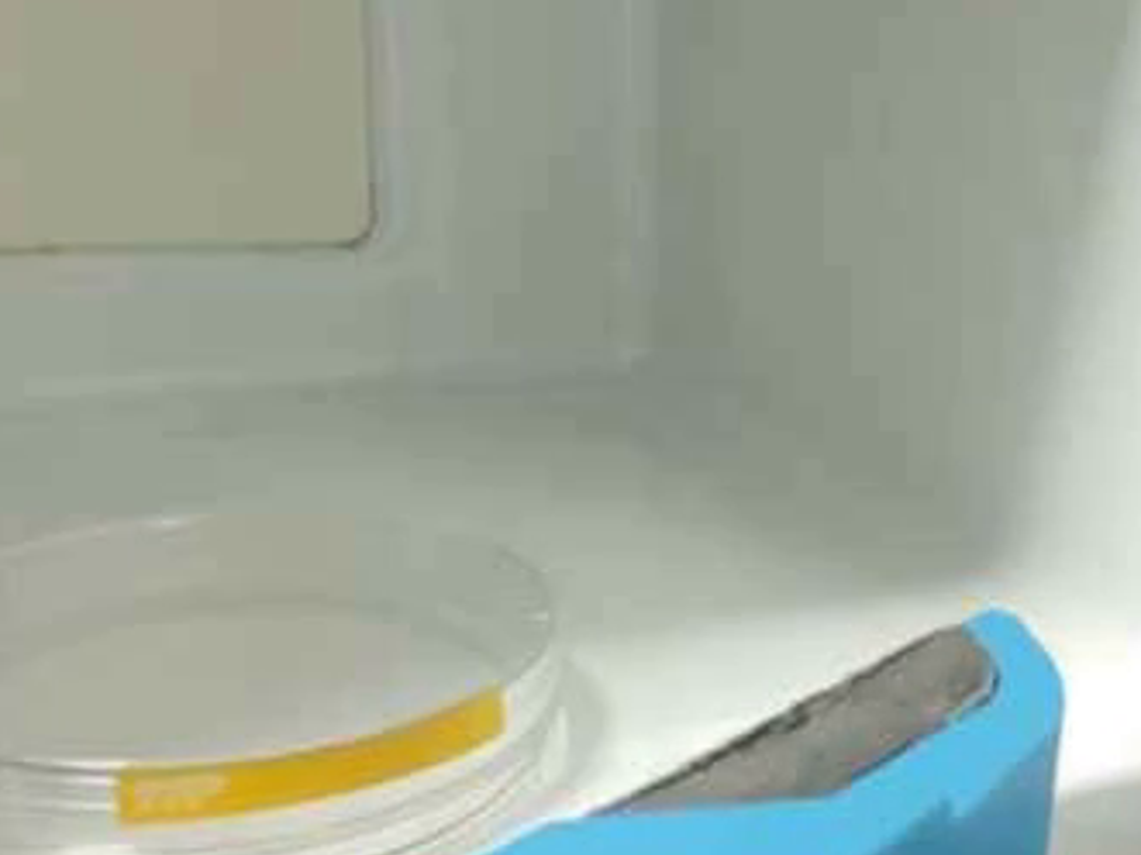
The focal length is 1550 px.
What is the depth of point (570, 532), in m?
0.330
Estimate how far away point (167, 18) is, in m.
0.387
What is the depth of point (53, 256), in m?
0.390
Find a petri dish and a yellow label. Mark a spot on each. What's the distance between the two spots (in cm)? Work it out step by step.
Petri dish: at (225, 701), depth ~ 23.7 cm
Yellow label: at (156, 794), depth ~ 18.5 cm
Gap in the image plane ~ 1.1 cm
Depth gap = 23.7 - 18.5 = 5.2 cm
Straight-line distance = sqrt(gap in the image plane**2 + depth gap**2) = sqrt(1.1**2 + 5.2**2) = 5.3 cm
